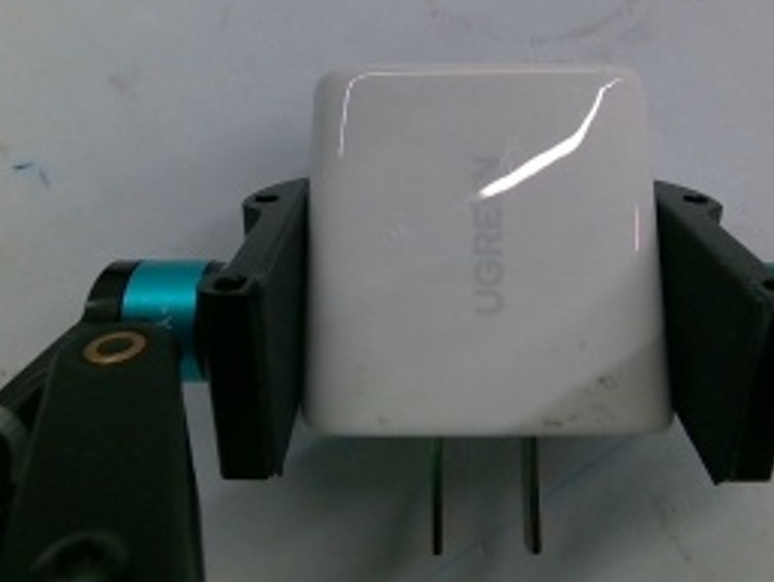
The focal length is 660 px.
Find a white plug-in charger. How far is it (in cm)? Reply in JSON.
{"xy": [489, 309], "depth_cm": 7.2}
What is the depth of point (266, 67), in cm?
12.0
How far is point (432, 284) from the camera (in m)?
0.07
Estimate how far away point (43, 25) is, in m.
0.12
